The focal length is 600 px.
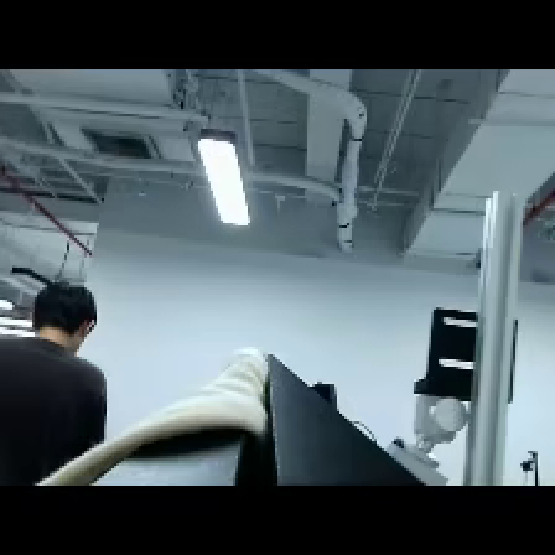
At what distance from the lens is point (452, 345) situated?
479mm

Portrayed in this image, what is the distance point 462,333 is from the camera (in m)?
0.48

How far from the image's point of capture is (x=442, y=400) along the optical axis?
1.536 ft
